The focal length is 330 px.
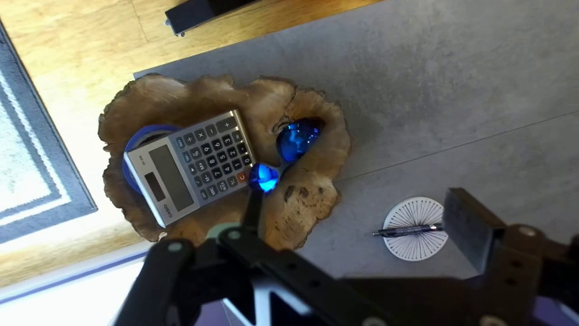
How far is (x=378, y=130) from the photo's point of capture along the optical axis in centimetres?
47.8

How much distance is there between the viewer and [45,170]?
4.334 ft

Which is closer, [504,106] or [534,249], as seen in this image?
[534,249]

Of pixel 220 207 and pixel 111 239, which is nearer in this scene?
pixel 220 207

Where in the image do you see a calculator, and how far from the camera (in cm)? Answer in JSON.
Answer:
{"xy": [212, 167], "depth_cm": 42.9}

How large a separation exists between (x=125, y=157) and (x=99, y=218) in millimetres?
1204

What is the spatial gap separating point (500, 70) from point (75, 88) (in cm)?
135.4

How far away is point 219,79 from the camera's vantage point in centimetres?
40.2

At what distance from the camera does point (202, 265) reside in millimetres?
110

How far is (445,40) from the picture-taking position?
0.45m

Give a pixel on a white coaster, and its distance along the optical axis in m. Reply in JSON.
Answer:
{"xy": [414, 251], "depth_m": 0.512}

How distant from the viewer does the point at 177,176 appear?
41.1cm

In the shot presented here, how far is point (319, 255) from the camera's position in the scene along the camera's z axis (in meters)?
0.51

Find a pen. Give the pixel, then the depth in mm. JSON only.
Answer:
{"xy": [397, 232], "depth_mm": 502}

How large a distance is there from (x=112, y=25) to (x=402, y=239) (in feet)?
4.01

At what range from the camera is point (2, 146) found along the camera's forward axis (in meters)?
1.29

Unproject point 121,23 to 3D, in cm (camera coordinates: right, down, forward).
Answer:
(-60.9, -50.3, 118.9)

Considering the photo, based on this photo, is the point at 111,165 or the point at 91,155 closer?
the point at 111,165

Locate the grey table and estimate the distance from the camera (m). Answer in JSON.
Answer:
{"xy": [434, 77], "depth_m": 0.465}

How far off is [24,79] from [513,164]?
5.053ft

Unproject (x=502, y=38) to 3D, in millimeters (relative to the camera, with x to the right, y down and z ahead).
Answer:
(291, -173, 458)
